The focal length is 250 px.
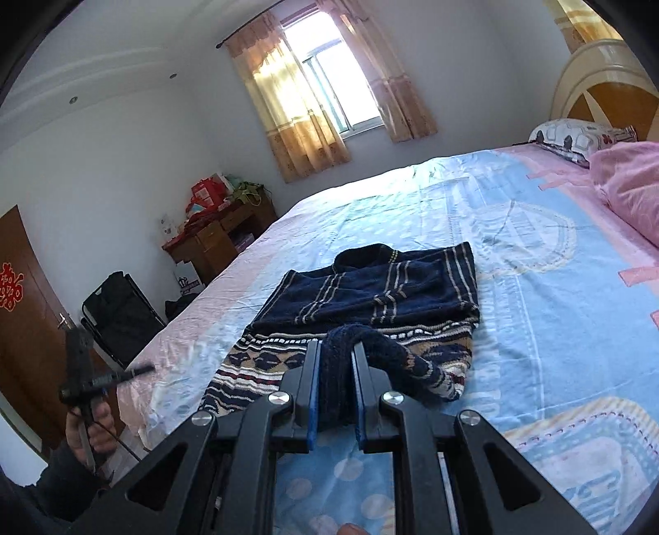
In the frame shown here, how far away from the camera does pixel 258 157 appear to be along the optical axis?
2.446 m

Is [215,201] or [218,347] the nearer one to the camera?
[218,347]

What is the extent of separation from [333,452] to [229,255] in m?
2.182

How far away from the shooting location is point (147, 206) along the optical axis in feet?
6.242

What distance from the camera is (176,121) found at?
6.967 feet

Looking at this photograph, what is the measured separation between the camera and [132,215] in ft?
5.794

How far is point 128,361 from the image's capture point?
1472 millimetres

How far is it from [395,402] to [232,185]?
9.850 ft

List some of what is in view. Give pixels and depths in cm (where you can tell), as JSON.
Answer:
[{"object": "navy sleeve", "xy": [336, 371]}, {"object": "bed", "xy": [556, 329]}, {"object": "small dark blue sweater", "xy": [371, 296], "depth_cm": 43.7}]

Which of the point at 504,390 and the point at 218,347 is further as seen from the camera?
the point at 218,347

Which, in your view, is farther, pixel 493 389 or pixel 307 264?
pixel 307 264

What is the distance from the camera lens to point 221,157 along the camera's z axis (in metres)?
2.570

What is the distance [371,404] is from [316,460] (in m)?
0.223

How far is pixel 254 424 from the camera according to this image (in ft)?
0.202

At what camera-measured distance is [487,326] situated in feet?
0.962

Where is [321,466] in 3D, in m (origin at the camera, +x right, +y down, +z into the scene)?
(-0.012, 0.199, 0.220)

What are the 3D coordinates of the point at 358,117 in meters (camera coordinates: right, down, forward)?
(0.235, -1.543, 1.996)

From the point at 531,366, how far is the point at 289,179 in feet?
8.579
